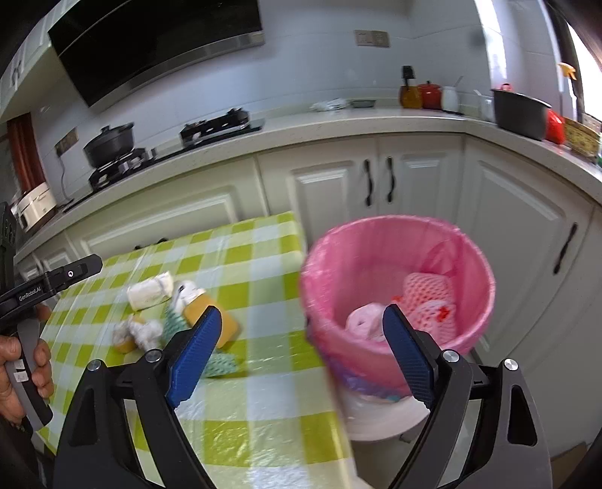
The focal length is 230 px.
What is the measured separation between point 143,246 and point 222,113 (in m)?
0.69

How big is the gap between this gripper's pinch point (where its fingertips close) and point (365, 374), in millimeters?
149

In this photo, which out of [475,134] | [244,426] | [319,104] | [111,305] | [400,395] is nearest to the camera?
[244,426]

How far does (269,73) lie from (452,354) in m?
1.12

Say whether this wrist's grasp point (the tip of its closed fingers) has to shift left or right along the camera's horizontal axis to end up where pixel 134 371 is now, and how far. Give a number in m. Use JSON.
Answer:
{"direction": "left", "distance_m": 0.061}

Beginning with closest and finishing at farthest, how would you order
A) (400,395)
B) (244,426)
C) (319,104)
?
(244,426), (400,395), (319,104)

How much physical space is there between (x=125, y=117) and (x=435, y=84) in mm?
1492

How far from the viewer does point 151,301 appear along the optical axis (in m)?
0.36

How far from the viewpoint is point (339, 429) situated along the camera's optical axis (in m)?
0.19

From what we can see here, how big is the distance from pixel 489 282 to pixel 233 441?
0.34 metres

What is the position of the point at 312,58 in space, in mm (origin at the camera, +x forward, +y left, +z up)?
(782, -45, 854)

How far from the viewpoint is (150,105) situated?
2.561 ft

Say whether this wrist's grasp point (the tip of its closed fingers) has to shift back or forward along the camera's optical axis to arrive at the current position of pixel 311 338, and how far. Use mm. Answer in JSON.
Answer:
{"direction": "forward", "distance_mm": 134}

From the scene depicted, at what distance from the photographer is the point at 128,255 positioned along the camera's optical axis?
54.4 cm

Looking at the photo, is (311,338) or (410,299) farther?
(410,299)

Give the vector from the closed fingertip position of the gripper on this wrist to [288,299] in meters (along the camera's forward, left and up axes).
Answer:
(0.209, 0.021, -0.039)

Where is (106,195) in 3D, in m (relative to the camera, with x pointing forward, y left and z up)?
(0.446, 0.524, 0.142)

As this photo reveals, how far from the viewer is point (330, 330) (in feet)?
0.66

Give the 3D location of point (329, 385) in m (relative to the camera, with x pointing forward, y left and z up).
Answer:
(0.229, -0.031, -0.154)

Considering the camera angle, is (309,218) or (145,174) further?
(309,218)

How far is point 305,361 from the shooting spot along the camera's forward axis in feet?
0.83

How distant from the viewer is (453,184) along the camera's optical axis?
0.60 m

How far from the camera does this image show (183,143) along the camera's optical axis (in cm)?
61.6

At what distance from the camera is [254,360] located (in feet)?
0.86

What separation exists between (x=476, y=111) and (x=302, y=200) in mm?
744

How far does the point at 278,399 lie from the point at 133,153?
3.151 feet
